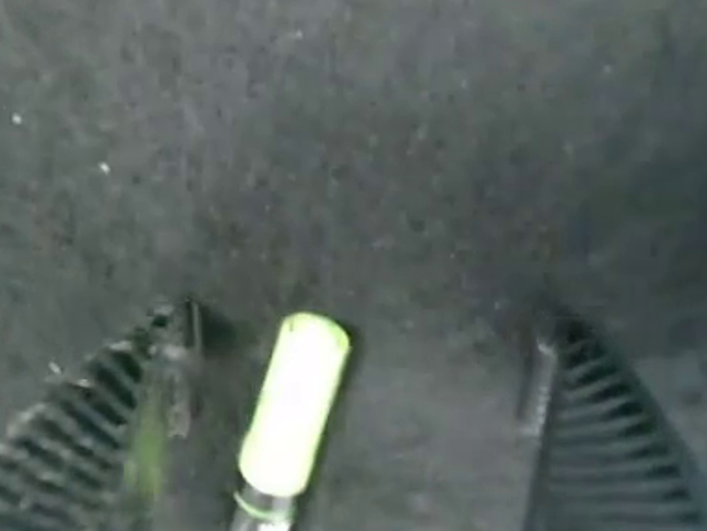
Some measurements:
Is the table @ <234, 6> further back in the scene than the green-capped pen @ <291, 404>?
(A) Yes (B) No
(B) No
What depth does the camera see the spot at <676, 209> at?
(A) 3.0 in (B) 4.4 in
(B) 4.4 in
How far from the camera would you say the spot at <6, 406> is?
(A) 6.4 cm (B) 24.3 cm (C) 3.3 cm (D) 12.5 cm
(D) 12.5 cm
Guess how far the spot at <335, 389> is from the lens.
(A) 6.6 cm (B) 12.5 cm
(B) 12.5 cm
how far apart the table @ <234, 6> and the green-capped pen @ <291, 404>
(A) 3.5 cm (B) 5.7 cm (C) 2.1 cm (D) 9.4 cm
(B) 5.7 cm
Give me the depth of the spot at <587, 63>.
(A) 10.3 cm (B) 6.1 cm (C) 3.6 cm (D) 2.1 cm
(A) 10.3 cm
